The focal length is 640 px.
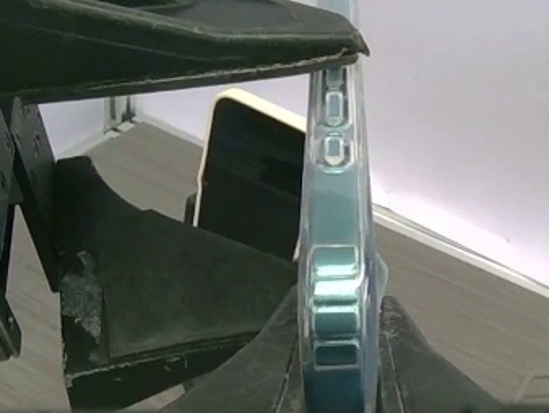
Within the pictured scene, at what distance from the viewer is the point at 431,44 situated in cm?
65.3

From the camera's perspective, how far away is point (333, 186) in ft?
0.334

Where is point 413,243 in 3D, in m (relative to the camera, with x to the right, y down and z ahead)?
(0.160, 0.042, 0.717)

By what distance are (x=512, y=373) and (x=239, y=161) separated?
1.197 feet

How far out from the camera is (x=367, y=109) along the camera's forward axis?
0.730 metres

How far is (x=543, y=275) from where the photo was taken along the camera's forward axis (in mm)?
712

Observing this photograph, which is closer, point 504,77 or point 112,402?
point 112,402

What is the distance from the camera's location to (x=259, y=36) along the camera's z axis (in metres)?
0.126

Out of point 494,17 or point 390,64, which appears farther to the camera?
point 390,64

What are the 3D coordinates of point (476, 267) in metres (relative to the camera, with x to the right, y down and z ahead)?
(0.229, 0.069, 0.696)

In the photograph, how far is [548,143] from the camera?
2.090 ft

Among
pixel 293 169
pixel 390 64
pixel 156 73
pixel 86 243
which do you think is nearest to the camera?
pixel 156 73

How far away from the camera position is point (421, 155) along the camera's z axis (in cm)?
72.2

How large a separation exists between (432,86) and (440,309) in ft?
0.780

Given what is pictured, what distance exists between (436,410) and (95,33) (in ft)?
0.286

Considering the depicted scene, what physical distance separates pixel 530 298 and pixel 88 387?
0.594 m

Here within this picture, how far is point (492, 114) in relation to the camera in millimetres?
653

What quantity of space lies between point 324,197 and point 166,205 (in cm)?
63.5

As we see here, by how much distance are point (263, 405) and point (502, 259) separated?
70.6 centimetres

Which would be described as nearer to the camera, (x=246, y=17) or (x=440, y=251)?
(x=246, y=17)

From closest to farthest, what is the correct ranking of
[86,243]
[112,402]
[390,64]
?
[112,402] → [86,243] → [390,64]

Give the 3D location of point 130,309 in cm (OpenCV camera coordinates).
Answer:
(-3.9, 2.9, 18.0)

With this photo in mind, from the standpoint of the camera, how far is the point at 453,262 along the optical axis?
2.288 ft
